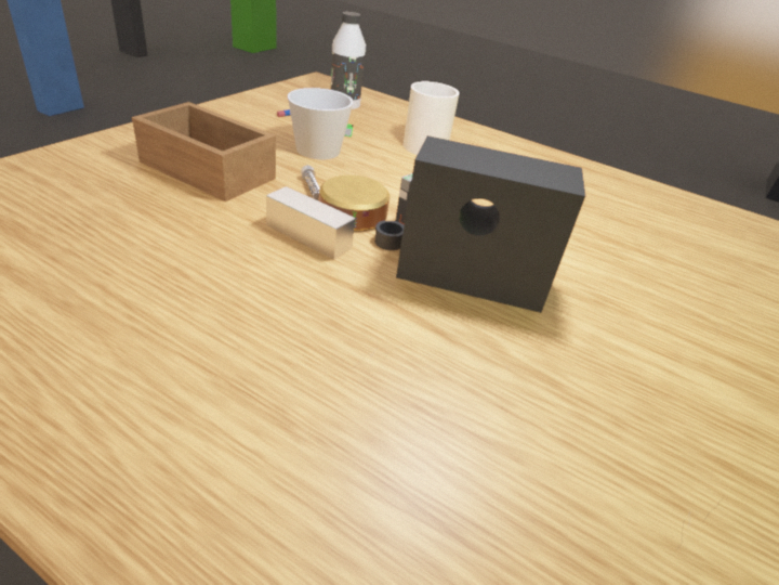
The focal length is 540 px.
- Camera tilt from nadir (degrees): 53 deg
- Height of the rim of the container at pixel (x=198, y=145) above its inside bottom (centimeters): 5 centimetres
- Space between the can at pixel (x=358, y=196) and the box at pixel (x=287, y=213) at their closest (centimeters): 2 centimetres
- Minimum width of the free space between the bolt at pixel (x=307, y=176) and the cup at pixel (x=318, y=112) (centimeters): 6 centimetres
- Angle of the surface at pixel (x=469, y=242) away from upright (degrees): 0 deg
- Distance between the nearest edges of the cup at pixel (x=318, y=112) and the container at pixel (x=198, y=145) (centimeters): 7 centimetres
